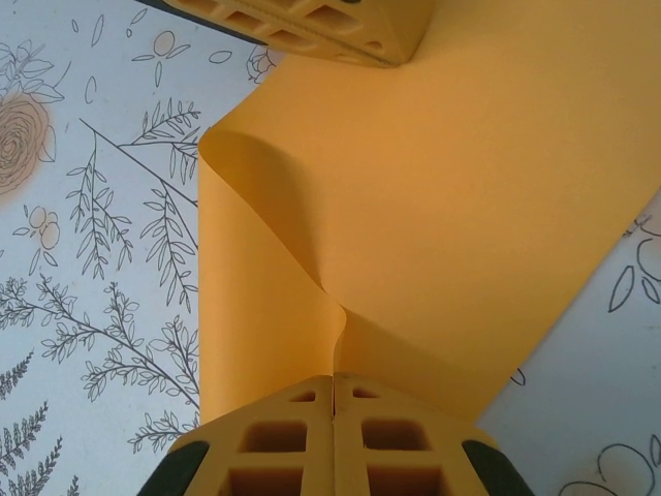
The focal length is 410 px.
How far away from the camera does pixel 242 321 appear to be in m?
0.095

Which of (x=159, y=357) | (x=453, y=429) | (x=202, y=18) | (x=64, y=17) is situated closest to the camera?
(x=453, y=429)

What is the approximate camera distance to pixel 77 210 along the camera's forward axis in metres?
0.139

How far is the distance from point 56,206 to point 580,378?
0.165 meters

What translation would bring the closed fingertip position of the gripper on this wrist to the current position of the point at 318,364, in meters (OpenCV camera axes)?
(-0.004, -0.006, 0.003)

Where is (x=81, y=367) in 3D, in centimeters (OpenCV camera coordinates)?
(-7.8, 3.7, 12.6)

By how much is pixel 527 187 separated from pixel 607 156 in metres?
0.017

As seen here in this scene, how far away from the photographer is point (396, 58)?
0.099 metres

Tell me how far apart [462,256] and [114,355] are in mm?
105

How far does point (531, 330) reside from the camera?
0.280ft

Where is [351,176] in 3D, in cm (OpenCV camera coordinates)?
(0.5, -1.8, 10.4)

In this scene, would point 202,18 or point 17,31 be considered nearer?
point 202,18

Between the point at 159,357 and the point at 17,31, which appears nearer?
the point at 159,357

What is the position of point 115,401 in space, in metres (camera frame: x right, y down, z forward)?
(-0.064, 0.045, 0.119)

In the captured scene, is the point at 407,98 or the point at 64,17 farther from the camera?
the point at 64,17

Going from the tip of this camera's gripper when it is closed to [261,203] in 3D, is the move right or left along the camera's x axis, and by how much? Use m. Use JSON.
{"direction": "left", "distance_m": 0.019}

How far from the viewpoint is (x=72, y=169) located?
0.143 m

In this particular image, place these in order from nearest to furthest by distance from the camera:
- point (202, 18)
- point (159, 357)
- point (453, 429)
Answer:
point (453, 429) < point (202, 18) < point (159, 357)

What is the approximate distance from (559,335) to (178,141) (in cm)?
11.8

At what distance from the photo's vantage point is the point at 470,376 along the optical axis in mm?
87

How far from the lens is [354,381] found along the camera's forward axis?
86 millimetres

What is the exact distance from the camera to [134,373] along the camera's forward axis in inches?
4.67

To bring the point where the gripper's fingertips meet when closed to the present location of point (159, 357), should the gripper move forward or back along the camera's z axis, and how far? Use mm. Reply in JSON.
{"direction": "forward", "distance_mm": 23}

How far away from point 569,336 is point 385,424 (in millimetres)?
43

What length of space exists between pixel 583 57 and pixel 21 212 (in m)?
0.183

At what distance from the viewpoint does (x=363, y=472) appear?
2.23 inches

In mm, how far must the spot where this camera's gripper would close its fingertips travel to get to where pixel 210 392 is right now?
29
